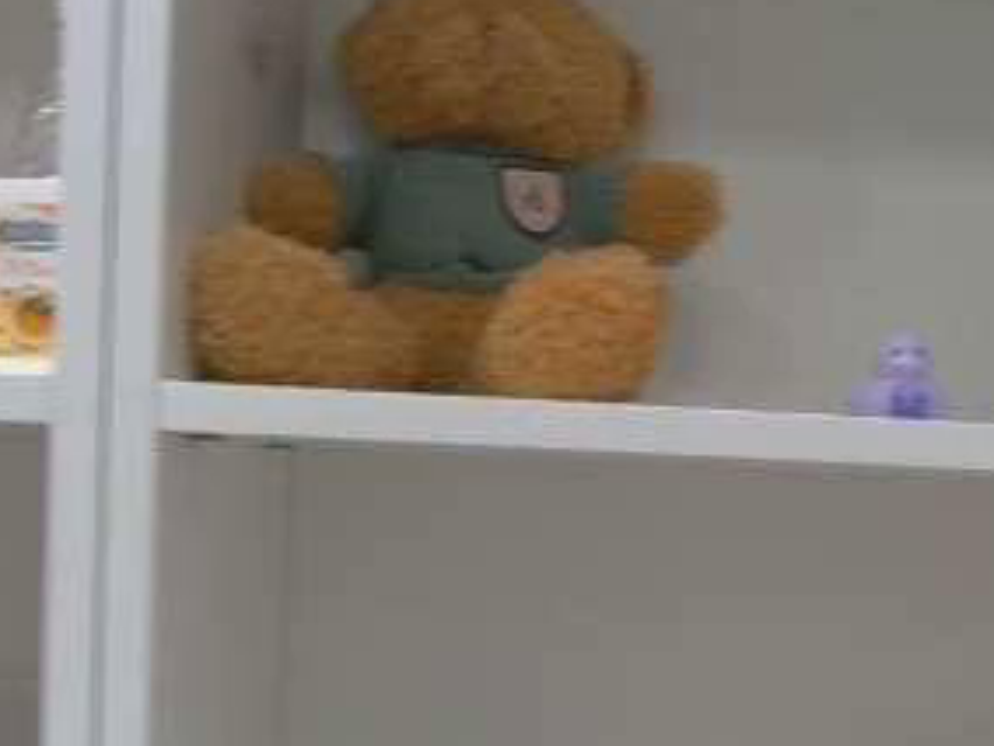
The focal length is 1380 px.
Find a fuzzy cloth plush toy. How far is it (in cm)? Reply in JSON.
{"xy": [481, 257], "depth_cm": 64.4}
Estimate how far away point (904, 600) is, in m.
0.768
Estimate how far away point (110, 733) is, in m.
0.507
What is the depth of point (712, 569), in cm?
75.9
